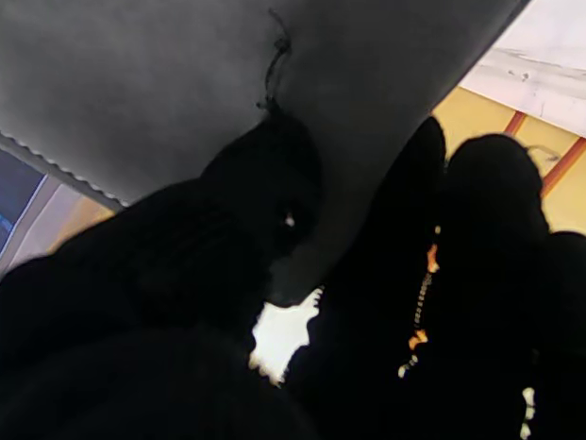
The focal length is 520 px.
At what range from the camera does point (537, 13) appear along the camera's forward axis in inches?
12.32

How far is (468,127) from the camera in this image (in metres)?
0.531

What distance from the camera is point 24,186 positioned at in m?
0.663

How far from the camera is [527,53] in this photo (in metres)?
0.378

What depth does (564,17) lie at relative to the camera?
0.302m
